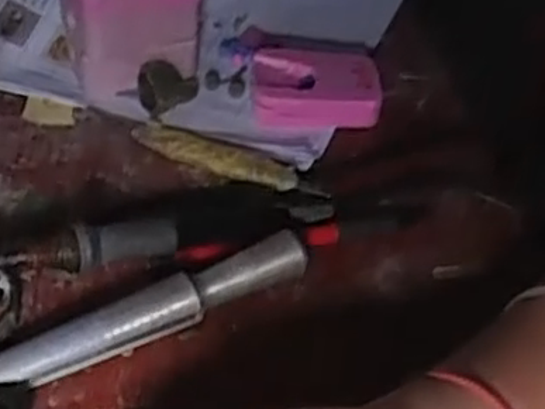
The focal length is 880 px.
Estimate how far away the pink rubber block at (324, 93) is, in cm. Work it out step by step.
Edge pixels: (251, 88), (382, 92)
Real span ≈ 7.5 cm
Span in the image = √((382 - 251)² + (92 - 88)²) = 131 px
Depth = focal length × real span / span in the image = 880 × 7.5 / 131 = 50.4 cm
